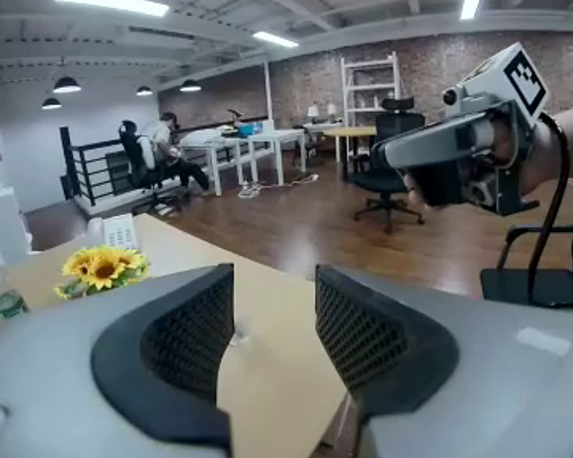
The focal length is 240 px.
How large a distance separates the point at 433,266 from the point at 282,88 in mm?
5020

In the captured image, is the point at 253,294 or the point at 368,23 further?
the point at 368,23

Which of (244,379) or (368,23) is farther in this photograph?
(368,23)

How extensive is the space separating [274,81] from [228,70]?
4.435ft

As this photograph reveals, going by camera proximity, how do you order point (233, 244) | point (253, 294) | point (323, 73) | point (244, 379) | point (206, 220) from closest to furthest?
point (244, 379) < point (253, 294) < point (233, 244) < point (206, 220) < point (323, 73)

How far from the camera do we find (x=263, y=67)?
482.7cm

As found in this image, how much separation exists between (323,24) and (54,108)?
19.185 feet

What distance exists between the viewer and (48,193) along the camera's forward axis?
12.713 feet

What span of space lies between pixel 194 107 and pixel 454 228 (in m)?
6.484

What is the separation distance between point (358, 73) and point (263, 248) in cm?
411.5

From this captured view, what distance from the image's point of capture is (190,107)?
5.765 metres

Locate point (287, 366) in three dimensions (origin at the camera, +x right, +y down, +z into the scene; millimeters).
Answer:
(3, 240, 417)

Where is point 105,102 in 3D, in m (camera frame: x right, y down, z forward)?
(-4.237, -2.679, 4.153)

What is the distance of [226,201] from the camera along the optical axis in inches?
124.31

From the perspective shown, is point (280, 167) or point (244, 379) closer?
point (244, 379)

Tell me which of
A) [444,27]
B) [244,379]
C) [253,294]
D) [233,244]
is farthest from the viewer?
[444,27]

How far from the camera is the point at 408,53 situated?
354.6cm

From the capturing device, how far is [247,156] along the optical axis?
5.025 m

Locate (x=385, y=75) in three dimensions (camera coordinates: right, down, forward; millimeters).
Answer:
(2016, -2848, 3840)

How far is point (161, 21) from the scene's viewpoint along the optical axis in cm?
247.5

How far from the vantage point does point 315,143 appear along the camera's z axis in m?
4.765

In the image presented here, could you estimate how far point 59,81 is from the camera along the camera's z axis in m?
2.515

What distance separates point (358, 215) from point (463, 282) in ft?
4.073
